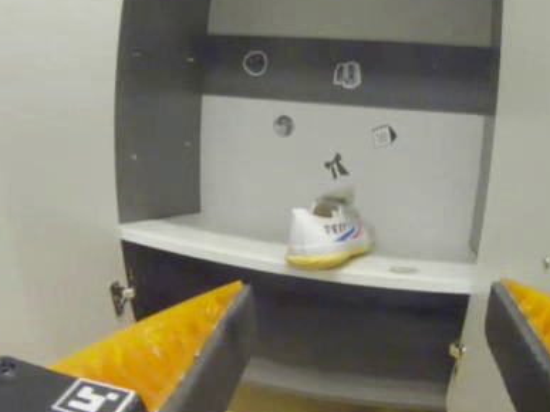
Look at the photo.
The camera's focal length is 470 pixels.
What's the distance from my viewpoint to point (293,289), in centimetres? Its depth is about 83.6 cm.
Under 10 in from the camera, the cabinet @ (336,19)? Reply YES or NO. NO
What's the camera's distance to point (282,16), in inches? 28.4 in.
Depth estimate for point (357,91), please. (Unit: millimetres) It's 718 mm away.
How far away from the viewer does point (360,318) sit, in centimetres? Point (360,318) sits about 75.1 cm away.
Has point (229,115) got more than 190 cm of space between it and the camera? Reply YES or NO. NO
